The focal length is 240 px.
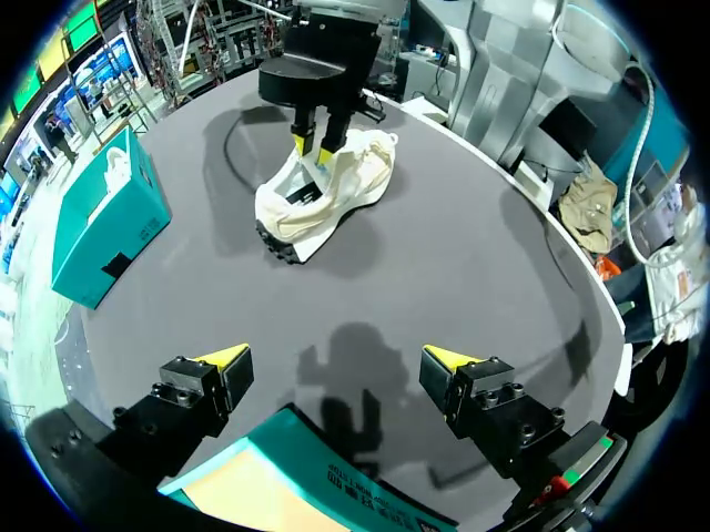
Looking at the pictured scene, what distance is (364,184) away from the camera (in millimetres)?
333

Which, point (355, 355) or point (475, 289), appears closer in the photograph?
point (355, 355)

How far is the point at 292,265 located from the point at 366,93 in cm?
57.7

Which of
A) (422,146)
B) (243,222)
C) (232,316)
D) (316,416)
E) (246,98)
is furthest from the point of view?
(246,98)

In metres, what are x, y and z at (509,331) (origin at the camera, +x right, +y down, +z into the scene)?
(0.255, 0.105, 0.296)

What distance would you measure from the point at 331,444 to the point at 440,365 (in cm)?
24.6

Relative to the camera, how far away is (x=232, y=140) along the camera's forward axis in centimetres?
46.0

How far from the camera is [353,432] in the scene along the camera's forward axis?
244 mm

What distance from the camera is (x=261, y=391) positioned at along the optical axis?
261 millimetres

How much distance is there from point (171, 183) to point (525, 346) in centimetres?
77.9

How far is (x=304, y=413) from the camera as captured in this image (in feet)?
0.830

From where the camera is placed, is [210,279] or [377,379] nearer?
[377,379]

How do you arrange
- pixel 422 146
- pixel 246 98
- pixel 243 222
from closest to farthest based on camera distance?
pixel 243 222, pixel 422 146, pixel 246 98

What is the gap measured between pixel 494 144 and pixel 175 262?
0.966 metres

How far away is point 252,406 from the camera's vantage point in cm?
25.2

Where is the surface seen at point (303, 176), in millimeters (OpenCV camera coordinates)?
(-64, -127, 316)

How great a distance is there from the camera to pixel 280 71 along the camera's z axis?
0.128 m

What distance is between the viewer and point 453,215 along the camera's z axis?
14.88 inches

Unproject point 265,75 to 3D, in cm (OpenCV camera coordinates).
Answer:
(-6.3, -14.6, 12.8)

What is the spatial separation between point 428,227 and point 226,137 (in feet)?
1.685

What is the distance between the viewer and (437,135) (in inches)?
18.89

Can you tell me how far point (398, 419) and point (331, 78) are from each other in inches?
14.51
